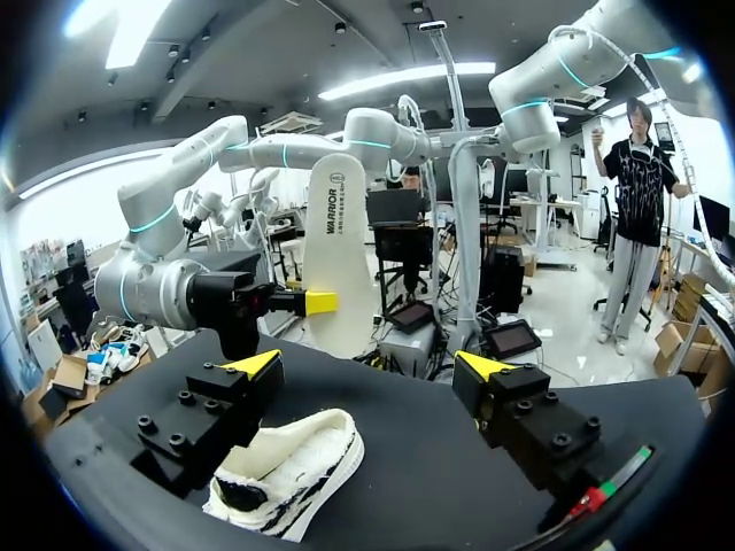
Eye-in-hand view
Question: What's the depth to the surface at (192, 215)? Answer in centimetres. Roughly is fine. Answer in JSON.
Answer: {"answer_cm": 113}

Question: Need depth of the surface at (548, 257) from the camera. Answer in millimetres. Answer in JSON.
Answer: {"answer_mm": 2686}

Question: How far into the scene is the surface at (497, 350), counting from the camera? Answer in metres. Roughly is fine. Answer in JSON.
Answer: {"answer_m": 0.91}

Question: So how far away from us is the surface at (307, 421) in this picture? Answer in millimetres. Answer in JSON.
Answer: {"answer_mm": 238}

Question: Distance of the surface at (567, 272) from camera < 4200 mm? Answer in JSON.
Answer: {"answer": true}

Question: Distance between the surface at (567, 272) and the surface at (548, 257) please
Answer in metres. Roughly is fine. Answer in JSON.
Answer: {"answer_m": 0.44}

